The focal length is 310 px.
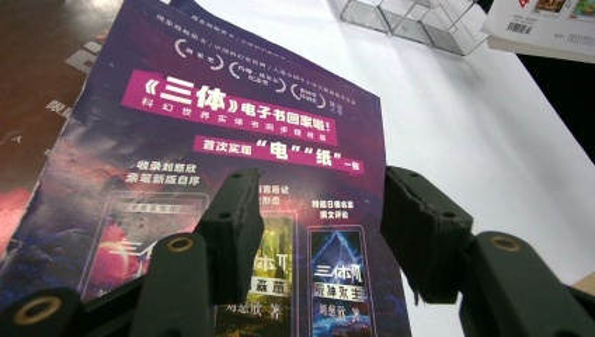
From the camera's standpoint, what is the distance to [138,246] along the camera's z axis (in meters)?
0.12

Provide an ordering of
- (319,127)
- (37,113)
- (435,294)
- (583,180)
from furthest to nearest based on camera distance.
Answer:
(583,180) → (319,127) → (37,113) → (435,294)

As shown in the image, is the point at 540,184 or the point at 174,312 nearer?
the point at 174,312

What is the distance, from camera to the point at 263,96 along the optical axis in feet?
0.64

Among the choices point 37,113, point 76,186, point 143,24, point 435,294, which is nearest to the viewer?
point 435,294

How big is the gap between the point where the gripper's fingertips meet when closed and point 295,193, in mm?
58

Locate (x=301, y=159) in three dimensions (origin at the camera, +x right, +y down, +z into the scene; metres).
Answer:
(0.002, -0.006, 0.185)

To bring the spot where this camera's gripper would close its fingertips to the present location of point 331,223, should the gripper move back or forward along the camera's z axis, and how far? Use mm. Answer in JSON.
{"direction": "forward", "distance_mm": 59}

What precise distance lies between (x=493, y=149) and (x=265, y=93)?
0.30 meters

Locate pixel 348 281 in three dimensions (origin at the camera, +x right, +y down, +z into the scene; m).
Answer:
(0.027, 0.059, 0.159)

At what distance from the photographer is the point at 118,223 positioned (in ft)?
0.39

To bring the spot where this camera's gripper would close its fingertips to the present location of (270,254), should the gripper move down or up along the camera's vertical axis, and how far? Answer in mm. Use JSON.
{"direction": "down", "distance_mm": 34}

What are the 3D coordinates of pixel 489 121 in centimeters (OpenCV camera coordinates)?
(24.6, -6.1, 38.7)

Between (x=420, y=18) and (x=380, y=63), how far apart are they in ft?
0.57

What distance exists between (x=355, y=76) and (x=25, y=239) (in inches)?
10.53

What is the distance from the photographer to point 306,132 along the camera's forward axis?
19.9 centimetres

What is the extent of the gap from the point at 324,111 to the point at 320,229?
9.2 cm

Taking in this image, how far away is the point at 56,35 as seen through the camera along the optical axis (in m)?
0.17

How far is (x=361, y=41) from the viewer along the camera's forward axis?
333 millimetres

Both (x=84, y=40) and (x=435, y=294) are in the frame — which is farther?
(x=84, y=40)

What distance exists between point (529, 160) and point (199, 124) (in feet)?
1.37

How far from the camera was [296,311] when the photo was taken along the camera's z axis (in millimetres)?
139

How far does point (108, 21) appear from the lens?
0.614 ft

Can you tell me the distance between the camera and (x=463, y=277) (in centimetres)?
7.0

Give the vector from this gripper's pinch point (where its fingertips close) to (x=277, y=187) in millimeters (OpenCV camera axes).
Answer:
(-20, 3, 53)

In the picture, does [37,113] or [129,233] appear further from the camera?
[37,113]

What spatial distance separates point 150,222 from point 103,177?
27 millimetres
